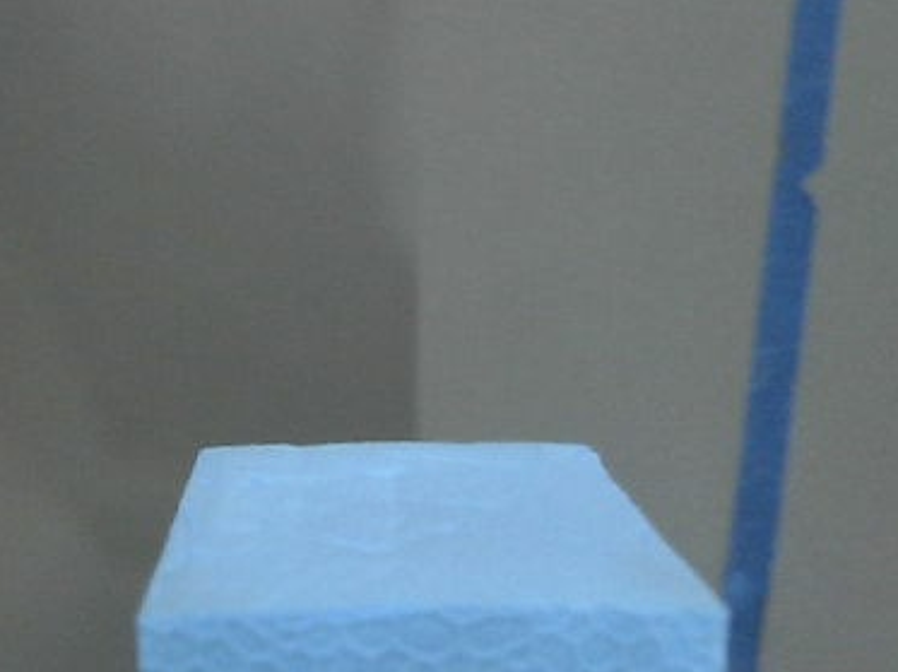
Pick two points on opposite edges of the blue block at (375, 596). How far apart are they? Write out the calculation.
Physical size ≈ 6.5 cm
Opposite edges: (148, 596), (713, 596)
Size in pixels = 713 - 148 = 565 px
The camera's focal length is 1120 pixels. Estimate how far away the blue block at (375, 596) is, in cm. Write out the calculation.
Depth = focal length * physical size / size in pixels = 1120 * 6.5 / 565 = 12.9 cm
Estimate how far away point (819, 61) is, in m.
0.23
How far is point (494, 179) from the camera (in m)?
0.23
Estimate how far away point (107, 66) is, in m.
0.23
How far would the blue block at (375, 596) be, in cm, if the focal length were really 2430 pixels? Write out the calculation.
Depth = focal length * physical size / size in pixels = 2430 * 6.5 / 565 = 28.0 cm
